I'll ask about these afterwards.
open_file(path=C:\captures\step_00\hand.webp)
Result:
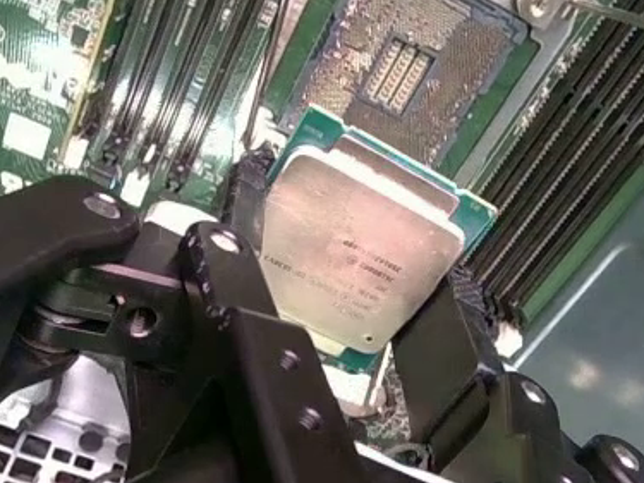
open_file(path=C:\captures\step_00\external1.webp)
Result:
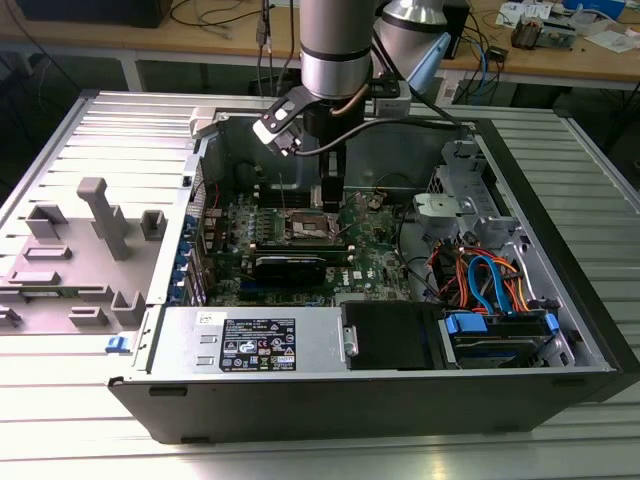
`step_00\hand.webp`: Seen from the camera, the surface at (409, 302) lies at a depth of 6.1 inches.
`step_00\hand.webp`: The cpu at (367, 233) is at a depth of 5.8 inches.
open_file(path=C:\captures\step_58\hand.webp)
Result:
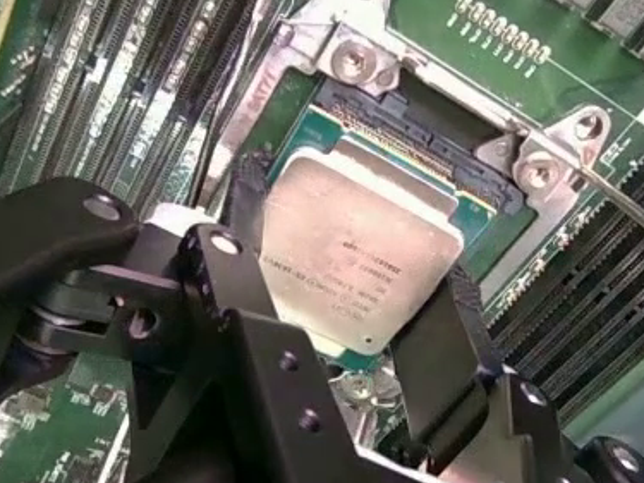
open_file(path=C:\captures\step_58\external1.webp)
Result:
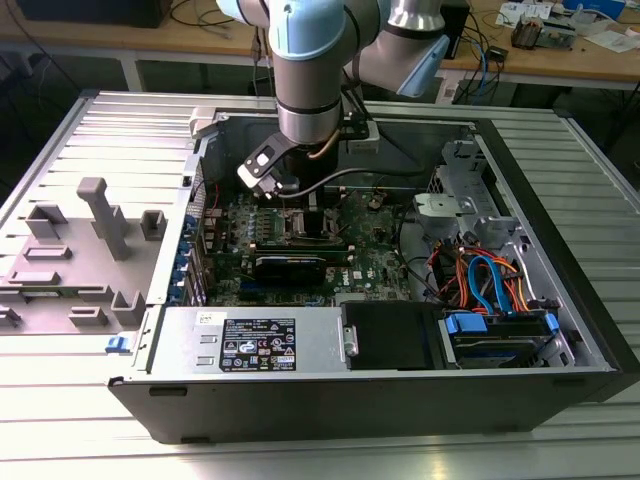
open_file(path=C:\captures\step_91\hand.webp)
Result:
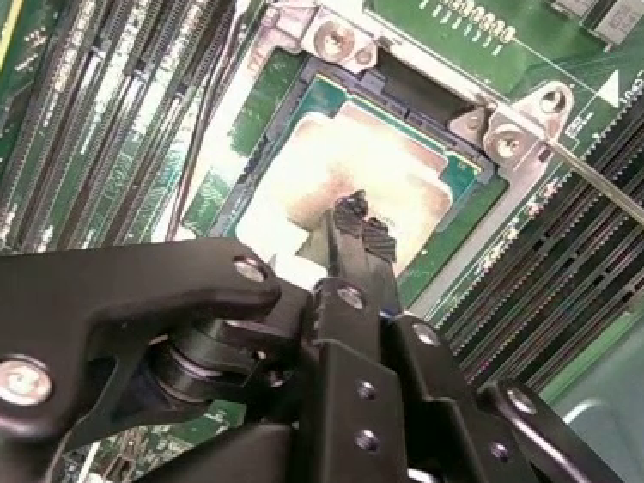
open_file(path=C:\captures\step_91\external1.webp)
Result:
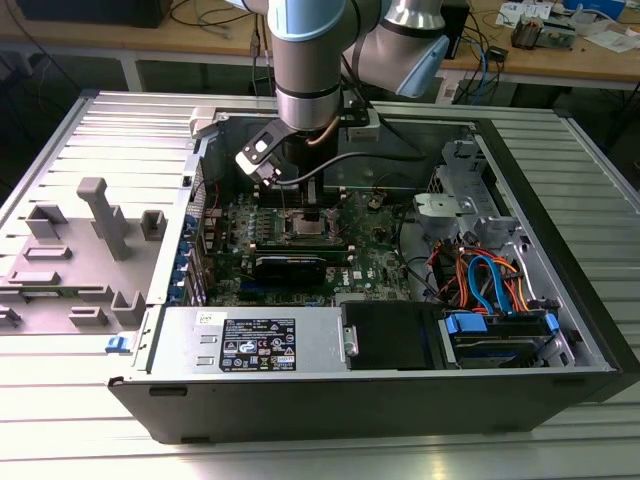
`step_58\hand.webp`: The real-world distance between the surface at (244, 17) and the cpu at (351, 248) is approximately 2.0 inches.
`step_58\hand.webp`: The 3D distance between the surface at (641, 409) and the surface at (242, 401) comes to 5.5 inches.
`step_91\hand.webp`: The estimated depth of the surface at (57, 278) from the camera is 3.4 inches.
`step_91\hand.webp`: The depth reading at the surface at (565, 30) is 6.0 inches.
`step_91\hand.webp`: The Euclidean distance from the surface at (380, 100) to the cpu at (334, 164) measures 0.7 inches.
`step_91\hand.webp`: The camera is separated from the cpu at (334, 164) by 6.3 inches.
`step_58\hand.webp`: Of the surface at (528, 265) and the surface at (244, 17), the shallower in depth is the surface at (244, 17).
